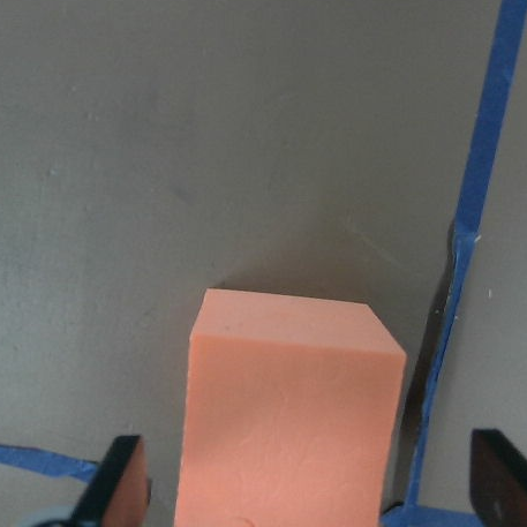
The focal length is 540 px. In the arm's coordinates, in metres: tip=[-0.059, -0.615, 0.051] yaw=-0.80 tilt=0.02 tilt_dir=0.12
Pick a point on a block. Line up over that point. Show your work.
Block: pixel (291, 424)
Going straight down, the gripper lands at: (303, 444)
Error right in the image ~ -0.004 m
Error up in the image ~ 0.011 m
Image right, in the arm's axes = (cos(yaw), sin(yaw)) = (cos(-0.80), sin(-0.80)) = (0.697, -0.717)
Image up, in the arm's axes = (-sin(yaw), cos(yaw)) = (0.717, 0.697)
Move = error right * image right + error up * image up = -0.004 * (0.697, -0.717) + 0.011 * (0.717, 0.697) = (0.005, 0.011) m
New position = tip + move = (-0.059, -0.615) + (0.005, 0.011) = (-0.054, -0.604) m
Length of the move = sqrt(0.005**2 + 0.011**2) = 0.012 m
Lined up before moving (within 0.02 m)? 0.012 < 0.02, so yes
